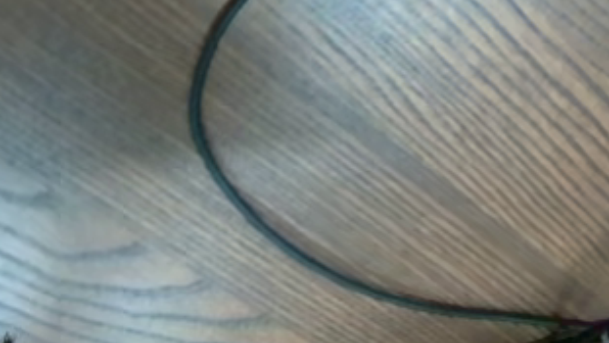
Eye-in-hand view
[request] How far off is the spot at (400, 81) from whoever took this picture, in cm? No need to be exact. Don't use digits.
[reply] twenty-four centimetres
[request] i need the depth for the spot at (267, 326)
[cm] No need to be exact. Don't use digits.
[reply] twenty-seven centimetres
[request] depth check: the spot at (187, 12) vs the spot at (314, 240), which is farther
[reply] the spot at (314, 240)
